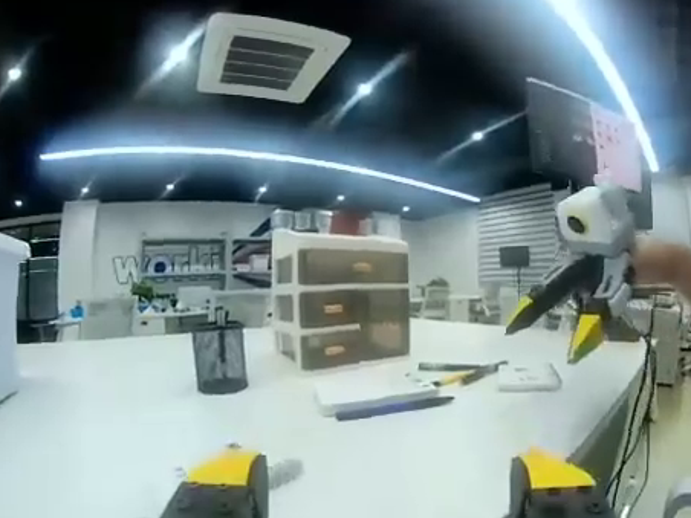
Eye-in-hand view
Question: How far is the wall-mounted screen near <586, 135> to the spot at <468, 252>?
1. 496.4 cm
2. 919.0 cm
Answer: 1.

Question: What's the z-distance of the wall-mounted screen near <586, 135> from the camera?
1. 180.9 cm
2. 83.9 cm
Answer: 2.

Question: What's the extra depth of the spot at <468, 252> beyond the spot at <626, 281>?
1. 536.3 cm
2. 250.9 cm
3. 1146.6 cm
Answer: 1.

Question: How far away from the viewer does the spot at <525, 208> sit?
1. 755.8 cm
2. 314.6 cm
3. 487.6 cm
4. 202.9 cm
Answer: 3.

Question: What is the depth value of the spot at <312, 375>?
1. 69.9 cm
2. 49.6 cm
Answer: 2.

